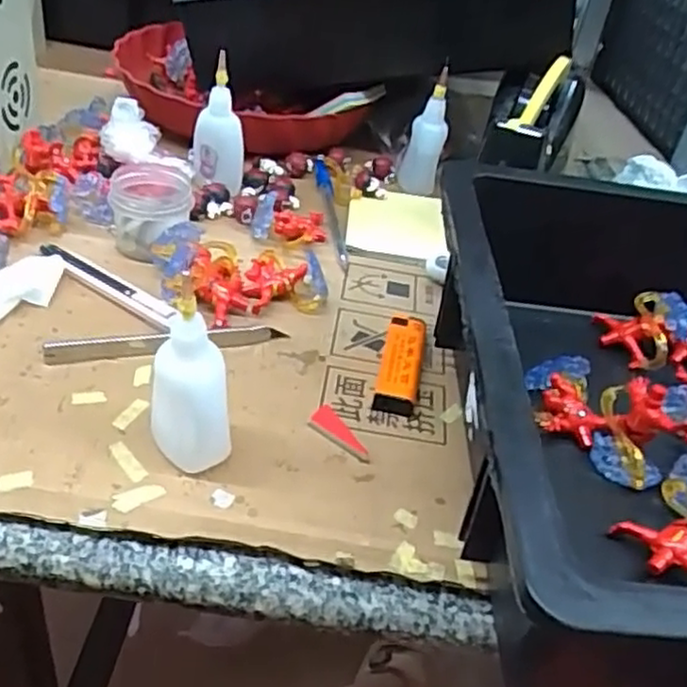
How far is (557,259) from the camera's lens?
51.2 cm

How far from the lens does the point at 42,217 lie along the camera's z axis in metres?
0.501

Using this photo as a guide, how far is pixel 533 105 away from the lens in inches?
21.53

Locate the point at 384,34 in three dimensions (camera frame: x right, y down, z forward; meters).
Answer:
(0.039, -0.292, 0.675)

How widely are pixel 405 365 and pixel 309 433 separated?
7.3cm

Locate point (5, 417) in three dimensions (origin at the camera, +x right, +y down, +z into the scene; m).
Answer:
(-0.168, 0.037, 0.354)

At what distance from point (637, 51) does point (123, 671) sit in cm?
108.7

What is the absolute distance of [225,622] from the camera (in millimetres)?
1046

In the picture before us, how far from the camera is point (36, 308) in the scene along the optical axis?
0.427 meters

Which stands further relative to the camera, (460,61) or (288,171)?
(460,61)

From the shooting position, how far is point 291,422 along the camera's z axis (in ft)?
1.246

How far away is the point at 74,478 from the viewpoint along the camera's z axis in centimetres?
33.0

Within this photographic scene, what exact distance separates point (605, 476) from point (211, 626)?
0.820 meters

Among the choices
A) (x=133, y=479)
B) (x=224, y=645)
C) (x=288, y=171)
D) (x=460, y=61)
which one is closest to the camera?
(x=133, y=479)

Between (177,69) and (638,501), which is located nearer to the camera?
(638,501)

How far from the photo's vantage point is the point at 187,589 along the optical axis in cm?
30.8

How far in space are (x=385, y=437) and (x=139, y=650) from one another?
0.832m

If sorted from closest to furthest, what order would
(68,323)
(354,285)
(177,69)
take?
(68,323) < (354,285) < (177,69)

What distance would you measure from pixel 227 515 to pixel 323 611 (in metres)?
0.060

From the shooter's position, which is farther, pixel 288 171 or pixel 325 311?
pixel 288 171

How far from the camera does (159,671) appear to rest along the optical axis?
3.365ft

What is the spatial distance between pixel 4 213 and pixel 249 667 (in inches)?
30.50

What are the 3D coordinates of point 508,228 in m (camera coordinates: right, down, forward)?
(0.112, -0.078, 0.484)
